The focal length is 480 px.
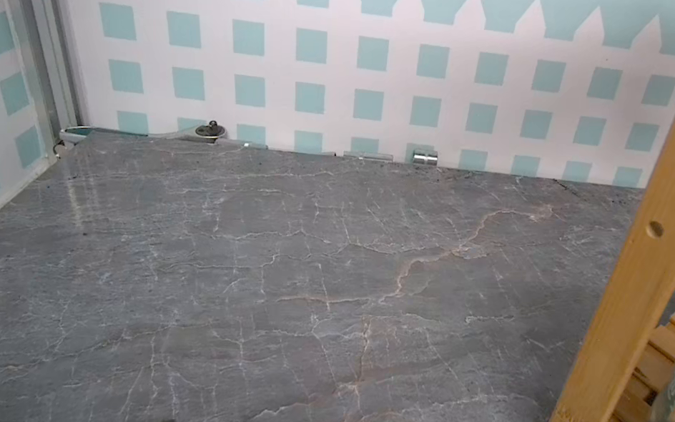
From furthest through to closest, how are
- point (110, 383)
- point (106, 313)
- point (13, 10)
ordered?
point (13, 10) → point (106, 313) → point (110, 383)

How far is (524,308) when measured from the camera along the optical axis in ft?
1.046

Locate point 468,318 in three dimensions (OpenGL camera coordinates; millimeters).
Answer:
(88, -66, -310)

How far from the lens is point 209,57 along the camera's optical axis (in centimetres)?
48.0

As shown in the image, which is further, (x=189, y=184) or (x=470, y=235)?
(x=189, y=184)

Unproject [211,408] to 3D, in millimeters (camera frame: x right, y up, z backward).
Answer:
(-61, -92, -258)

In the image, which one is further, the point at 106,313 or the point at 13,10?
the point at 13,10

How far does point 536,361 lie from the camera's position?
28.3cm

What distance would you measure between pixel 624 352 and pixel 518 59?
0.342 meters

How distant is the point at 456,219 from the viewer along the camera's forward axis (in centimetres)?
40.0

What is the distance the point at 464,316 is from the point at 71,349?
0.744ft

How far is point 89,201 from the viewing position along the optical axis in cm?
39.3

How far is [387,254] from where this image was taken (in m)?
0.359

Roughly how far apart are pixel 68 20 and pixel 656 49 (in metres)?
0.563

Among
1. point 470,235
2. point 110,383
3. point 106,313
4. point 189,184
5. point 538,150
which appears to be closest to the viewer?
point 110,383

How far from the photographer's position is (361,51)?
0.462m

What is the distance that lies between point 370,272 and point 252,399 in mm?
115

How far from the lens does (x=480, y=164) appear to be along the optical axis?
0.511 metres

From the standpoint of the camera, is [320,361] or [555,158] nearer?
[320,361]

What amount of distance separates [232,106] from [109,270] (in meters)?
0.221

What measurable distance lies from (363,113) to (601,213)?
0.250 m

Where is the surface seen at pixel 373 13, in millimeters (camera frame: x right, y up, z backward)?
(37, 175, -443)

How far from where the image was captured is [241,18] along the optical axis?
45.8 centimetres
